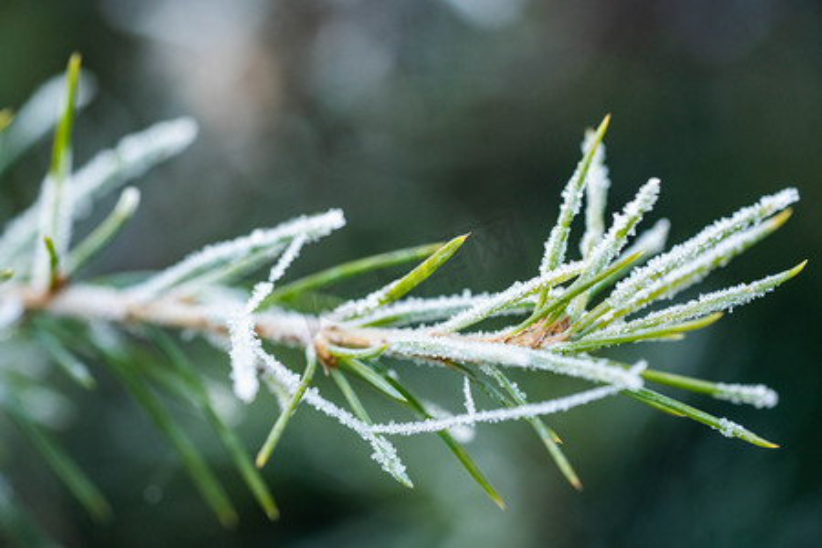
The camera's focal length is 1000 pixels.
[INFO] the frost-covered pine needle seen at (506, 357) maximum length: 1.0 inches
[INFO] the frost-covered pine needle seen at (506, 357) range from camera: 3.9 inches
